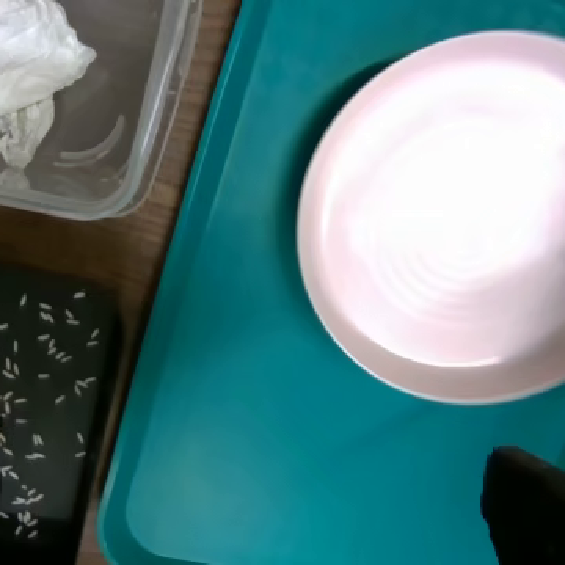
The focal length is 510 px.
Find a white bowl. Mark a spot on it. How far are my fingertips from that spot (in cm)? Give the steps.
Where the fingertips would meet: at (238, 464), depth ≈ 9.5 cm
White bowl: at (490, 181), depth ≈ 29.5 cm
Ahead = object depth − fingertip depth = 29.5 − 9.5 = 20.0 cm
Right of the fingertips ≈ 14.4 cm
Down from the fingertips ≈ -9.4 cm
Distance = √(ahead² + right² + down²) = √(20.0² + 14.4² + (-9.4)²) = 26.4 cm
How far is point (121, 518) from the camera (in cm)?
31.2
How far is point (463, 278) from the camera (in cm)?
30.4
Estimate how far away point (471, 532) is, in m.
0.345
